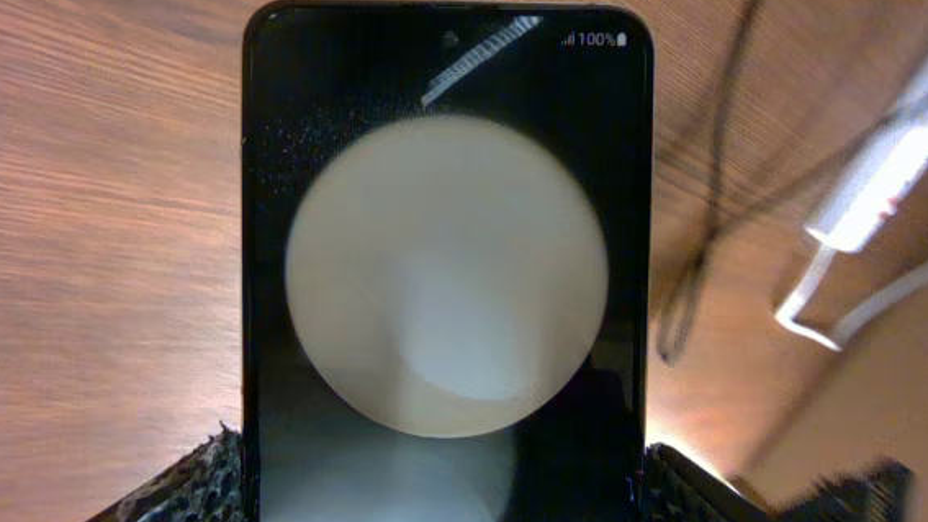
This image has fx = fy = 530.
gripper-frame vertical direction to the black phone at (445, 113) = Up.
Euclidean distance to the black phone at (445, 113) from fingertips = 6.2 cm.
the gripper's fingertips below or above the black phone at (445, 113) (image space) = Below.
